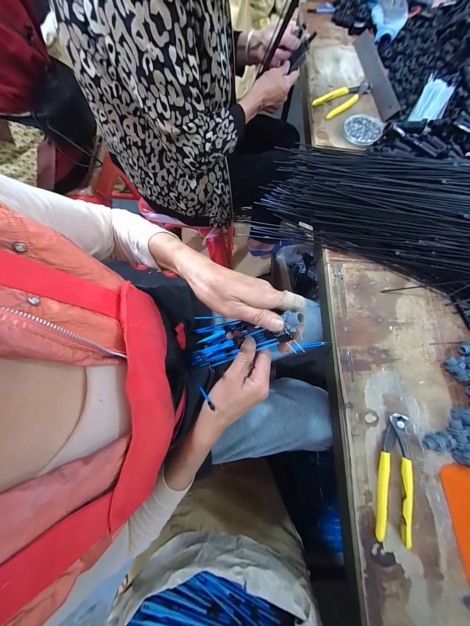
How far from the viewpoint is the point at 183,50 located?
14.11 inches

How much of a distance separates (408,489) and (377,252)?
0.381 meters

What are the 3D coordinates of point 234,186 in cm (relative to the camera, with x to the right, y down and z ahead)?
(-0.3, -40.1, 64.4)

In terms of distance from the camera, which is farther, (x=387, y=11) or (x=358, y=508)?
(x=387, y=11)

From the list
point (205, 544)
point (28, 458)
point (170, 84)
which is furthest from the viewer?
point (170, 84)

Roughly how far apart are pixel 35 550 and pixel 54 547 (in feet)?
0.034

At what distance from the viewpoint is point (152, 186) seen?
2.009 ft

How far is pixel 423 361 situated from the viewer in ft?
1.158

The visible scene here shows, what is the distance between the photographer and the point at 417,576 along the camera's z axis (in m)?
0.270

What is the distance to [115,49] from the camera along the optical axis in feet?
1.149

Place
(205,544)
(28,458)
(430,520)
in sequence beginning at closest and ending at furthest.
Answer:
1. (28,458)
2. (430,520)
3. (205,544)

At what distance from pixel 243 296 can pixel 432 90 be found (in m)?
0.727

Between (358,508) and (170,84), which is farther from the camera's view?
(170,84)

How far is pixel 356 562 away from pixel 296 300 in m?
0.382

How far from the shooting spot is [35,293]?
16.1 centimetres

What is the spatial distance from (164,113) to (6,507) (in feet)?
1.948

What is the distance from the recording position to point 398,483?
30.1 cm

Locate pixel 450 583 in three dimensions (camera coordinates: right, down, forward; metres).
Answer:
(0.286, 0.360, 0.271)

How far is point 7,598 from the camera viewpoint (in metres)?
0.115

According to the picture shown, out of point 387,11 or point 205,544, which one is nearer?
point 205,544

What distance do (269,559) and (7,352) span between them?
461 mm

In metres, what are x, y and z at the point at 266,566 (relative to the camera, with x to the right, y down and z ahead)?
(0.048, 0.389, 0.312)

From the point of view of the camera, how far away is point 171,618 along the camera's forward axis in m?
0.353
